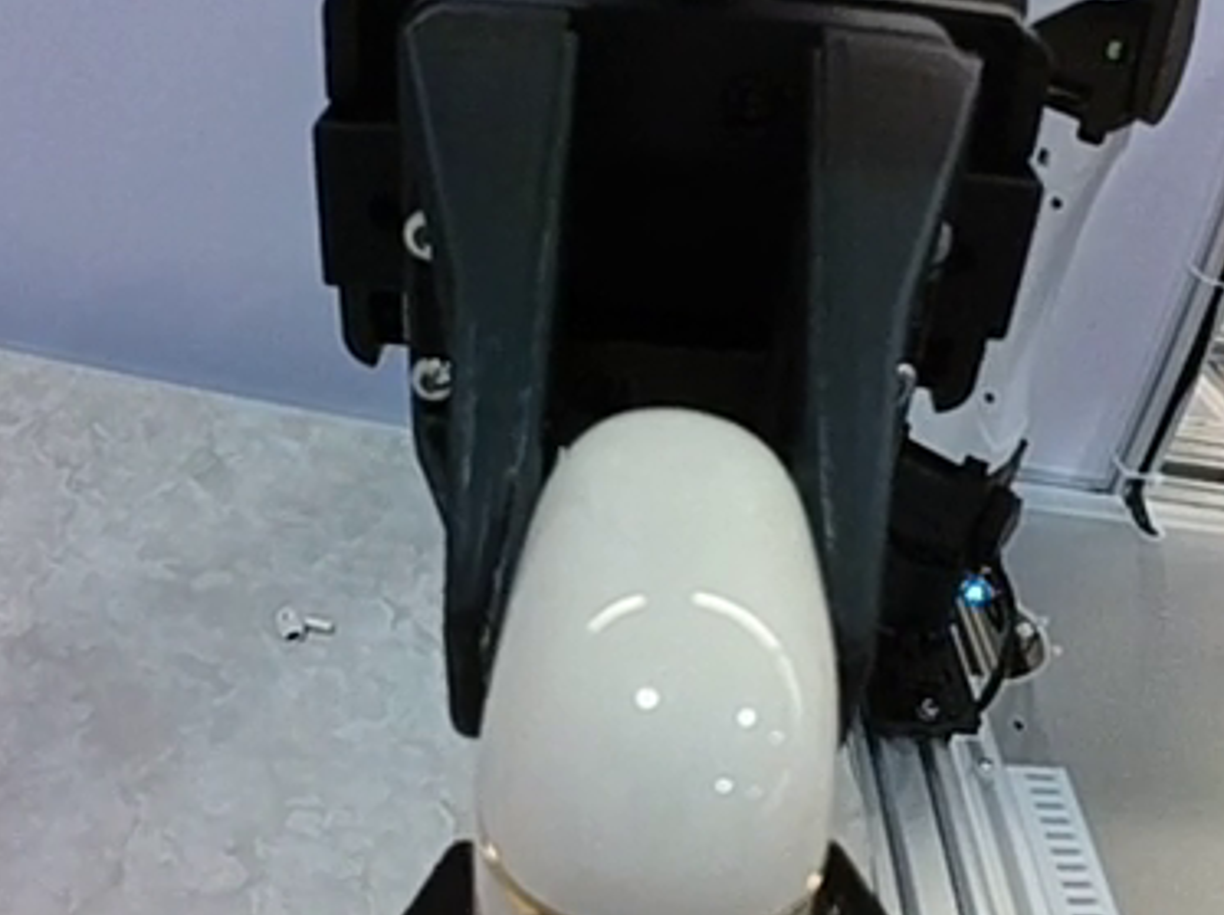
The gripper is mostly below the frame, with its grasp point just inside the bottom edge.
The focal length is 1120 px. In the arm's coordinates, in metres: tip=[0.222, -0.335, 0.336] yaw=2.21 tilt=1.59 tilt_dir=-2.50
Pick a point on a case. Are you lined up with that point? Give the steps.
Case: at (657, 729)
Going straight down, the gripper lands at: (643, 893)
Offset right in the image ≈ -0.006 m
Offset up in the image ≈ -0.014 m (measured parallel to the ground, though from here the point appears above the landing spot)
Image right, in the arm's axes = (cos(yaw), sin(yaw)) = (cos(2.21), sin(2.21)) = (-0.597, 0.803)
Image up, in the arm's axes = (-sin(yaw), cos(yaw)) = (-0.803, -0.597)
Move = offset right · image right + offset up · image up = -0.006 · (-0.597, 0.803) + (-0.014) · (-0.803, -0.597) = (0.015, 0.004) m
New position = tip + move = (0.222, -0.335) + (0.015, 0.004) = (0.237, -0.331) m
Length of the move = √(0.015² + 0.004²) = 0.016 m
Lined up (within 0.02 m)? 0.016 < 0.02, so yes
